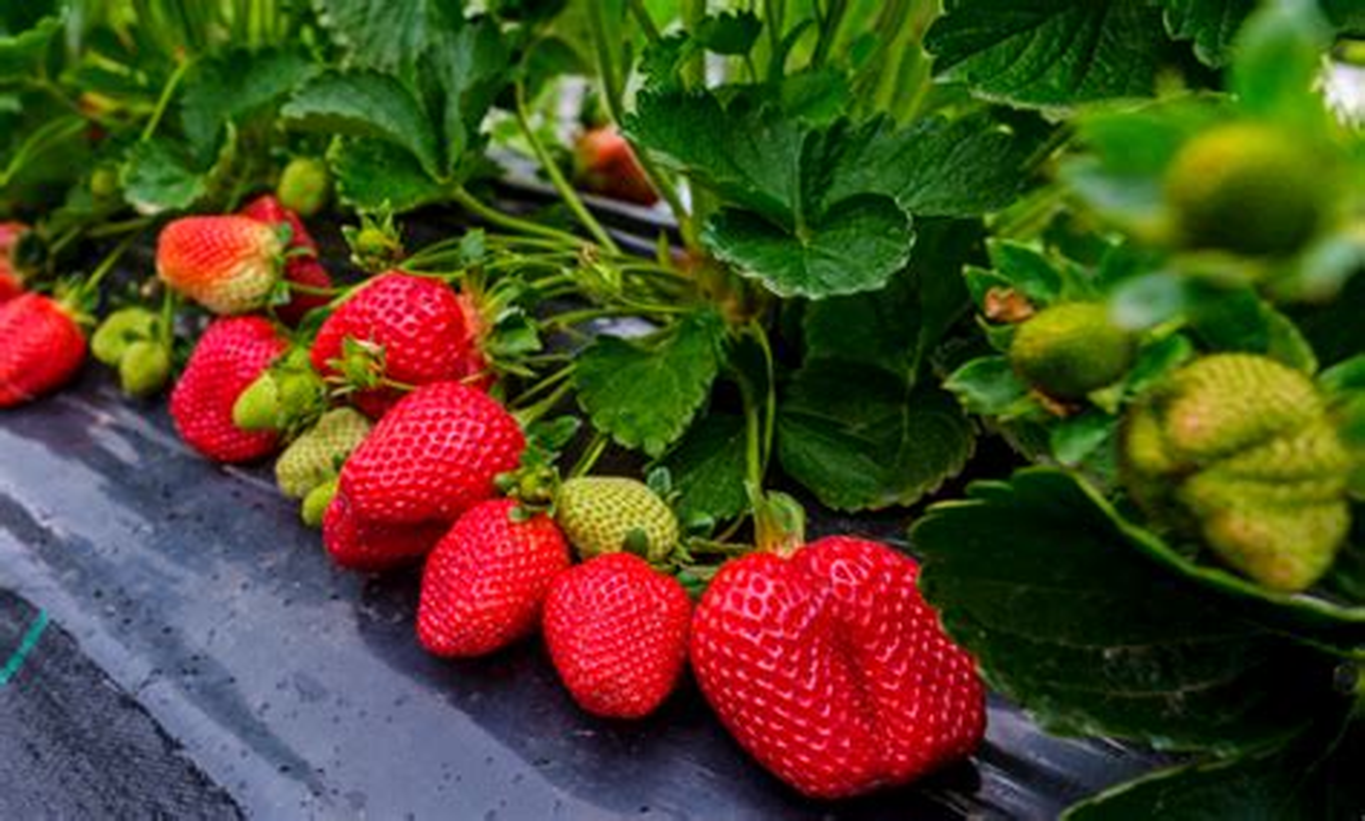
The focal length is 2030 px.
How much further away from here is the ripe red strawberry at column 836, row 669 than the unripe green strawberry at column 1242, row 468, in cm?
8.5 cm
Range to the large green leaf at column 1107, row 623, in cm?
34.5 cm
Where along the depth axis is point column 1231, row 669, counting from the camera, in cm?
34.7 cm
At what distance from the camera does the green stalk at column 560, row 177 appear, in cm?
55.8 cm
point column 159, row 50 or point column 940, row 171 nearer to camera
point column 940, row 171
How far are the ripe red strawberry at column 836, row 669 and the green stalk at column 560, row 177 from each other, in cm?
21.1 cm
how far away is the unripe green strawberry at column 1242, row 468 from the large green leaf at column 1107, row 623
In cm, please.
4.8 cm
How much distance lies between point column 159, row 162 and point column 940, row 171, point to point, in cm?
22.8 cm
